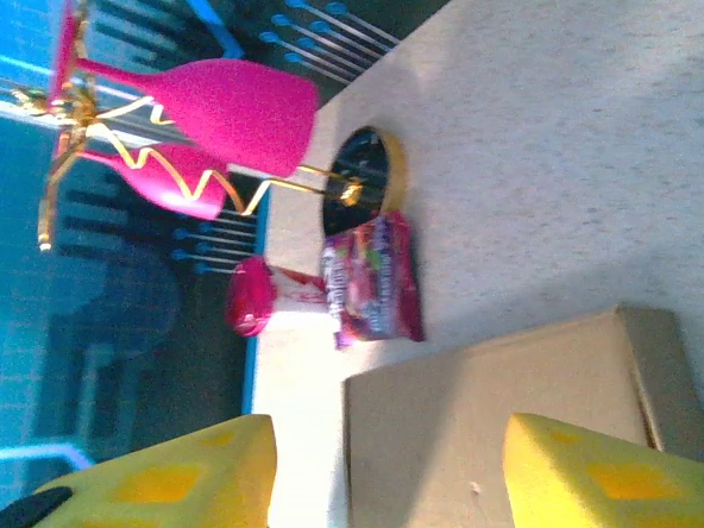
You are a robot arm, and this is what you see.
> Where does the box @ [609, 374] sit, left or right, with respect to the gripper?
Pretty sure it's right.
> Report the distance the box lies ahead of the fingertips along the gripper's heading. Answer in cm.
Roughly 11.9 centimeters ahead of the tips.
